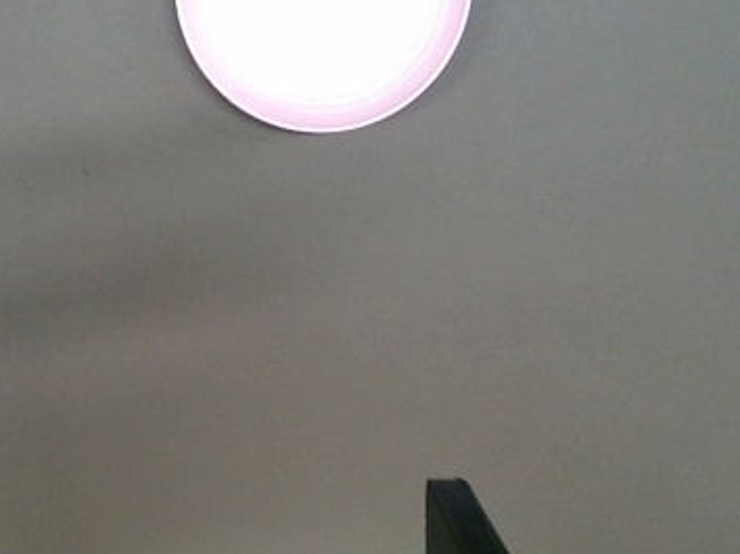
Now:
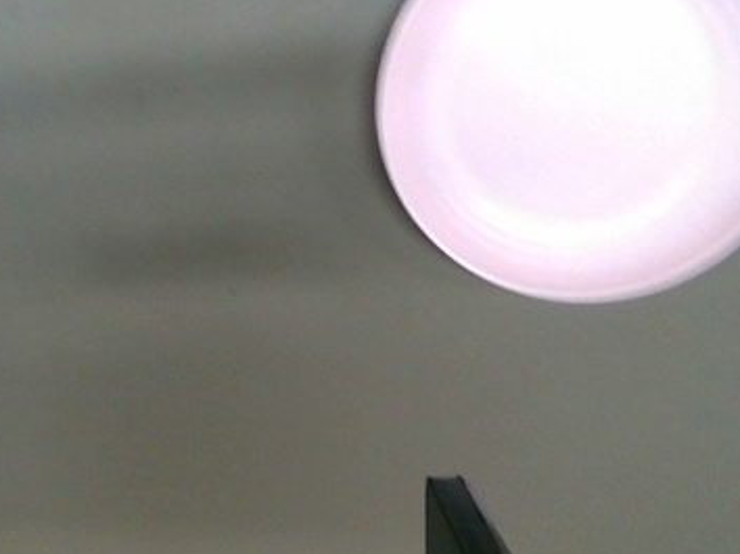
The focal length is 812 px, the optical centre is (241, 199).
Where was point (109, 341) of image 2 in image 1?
out of view
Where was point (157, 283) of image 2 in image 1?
[24, 178]
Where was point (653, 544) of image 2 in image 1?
[433, 331]
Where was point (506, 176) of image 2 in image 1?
[282, 52]
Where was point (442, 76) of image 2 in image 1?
out of view
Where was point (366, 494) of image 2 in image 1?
[214, 331]
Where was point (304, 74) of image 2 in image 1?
out of view
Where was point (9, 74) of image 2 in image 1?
out of view
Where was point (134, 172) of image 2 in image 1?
out of view
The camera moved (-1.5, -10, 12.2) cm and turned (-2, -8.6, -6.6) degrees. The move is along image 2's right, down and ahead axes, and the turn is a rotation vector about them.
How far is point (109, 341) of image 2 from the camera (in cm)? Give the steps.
Match in image 1: out of view, so can't triangulate
Depth ≈ 50.4 cm
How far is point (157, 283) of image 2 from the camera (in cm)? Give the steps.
Match in image 1: (24, 178)
Lens distortion: small
Corrected for the turn = (24, 178) rotated by (2, 8.6, 6.6) degrees = (155, 133)
Disparity in y = 133 − 283 = -150 px
Pixels from centre = 133 − 199 = -66 px
Depth = (focal length × move down − pixels from centre × move ahead) / disparity = (812 × (-10) − (-66) × 12.2) / (-150) = (-8120 − (-805.2)) / (-150) = -7314.8 / (-150) = 48.8 cm
